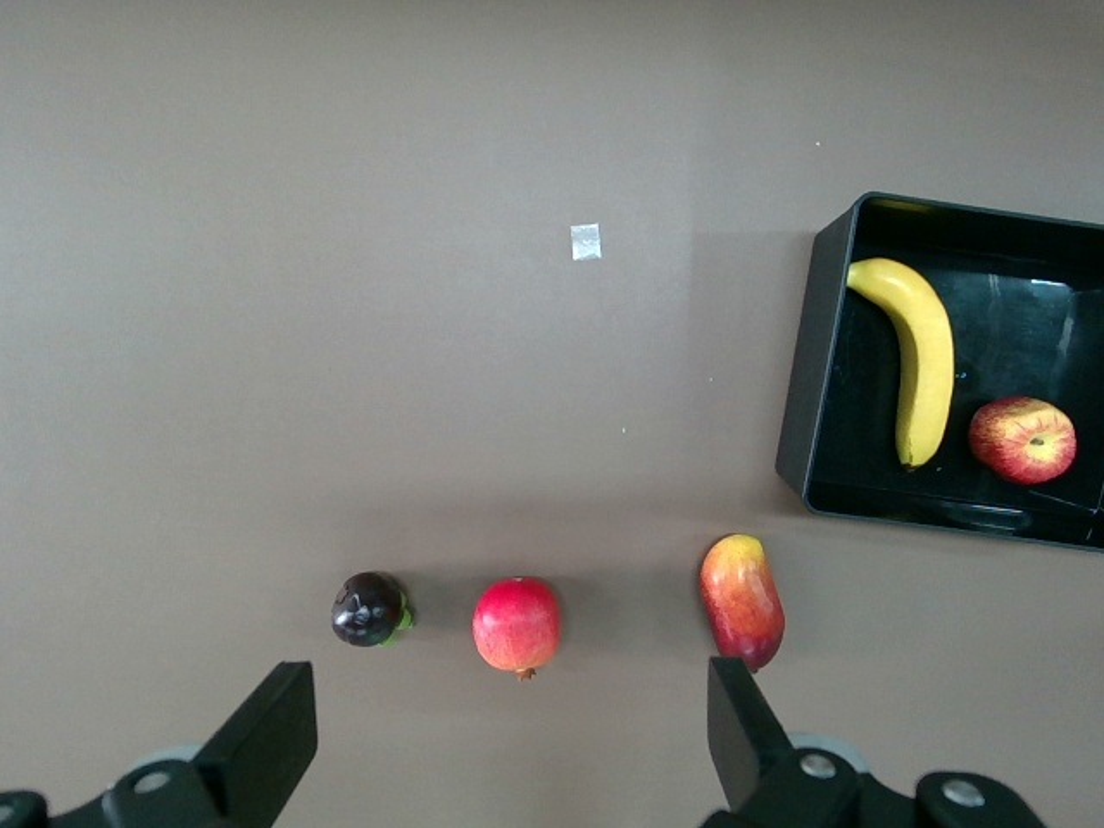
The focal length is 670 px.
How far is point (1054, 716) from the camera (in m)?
0.629
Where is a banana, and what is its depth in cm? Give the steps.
Position in the image: (887, 283)
Endpoints: (885, 258), (939, 442)
Size in the image = sqrt((939 - 885)^2 + (442 - 258)^2) = 192 px
Actual size ≈ 16.3 cm
Depth = focal length * actual size / size in the image = 670 * 16.3 / 192 = 56.9 cm
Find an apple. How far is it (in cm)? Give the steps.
Position in the image: (1022, 435)
Endpoints: (1022, 395), (1022, 483)
Size in the image = 483 - 395 = 88 px
Actual size ≈ 7.3 cm
Depth = focal length * actual size / size in the image = 670 * 7.3 / 88 = 55.6 cm
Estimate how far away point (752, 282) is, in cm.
58.5
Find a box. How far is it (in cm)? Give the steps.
Position in the image: (1018, 280)
Endpoints: (936, 527), (978, 207)
Size in the image = sqrt((978 - 936)^2 + (527 - 207)^2) = 323 px
Actual size ≈ 26.9 cm
Depth = focal length * actual size / size in the image = 670 * 26.9 / 323 = 55.8 cm
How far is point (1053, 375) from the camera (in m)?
0.594
